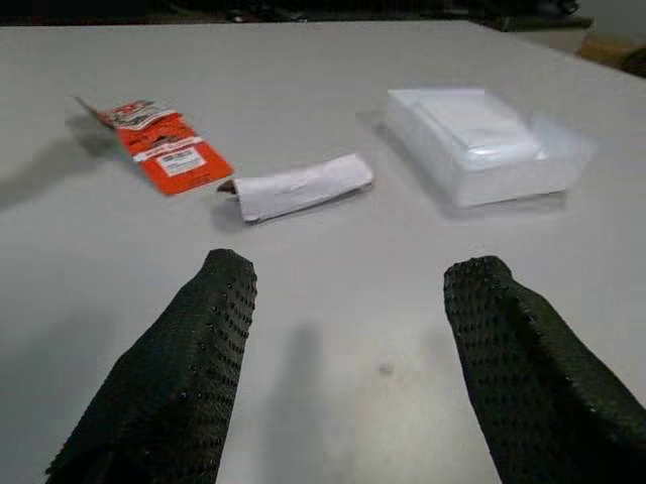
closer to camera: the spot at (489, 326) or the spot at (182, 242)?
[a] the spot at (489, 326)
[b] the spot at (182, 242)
a
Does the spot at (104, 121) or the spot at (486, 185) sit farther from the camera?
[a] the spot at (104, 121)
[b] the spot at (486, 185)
a
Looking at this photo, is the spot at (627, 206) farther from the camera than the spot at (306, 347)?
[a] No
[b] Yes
b
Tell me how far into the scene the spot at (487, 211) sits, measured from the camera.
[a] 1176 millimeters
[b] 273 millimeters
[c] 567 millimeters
b
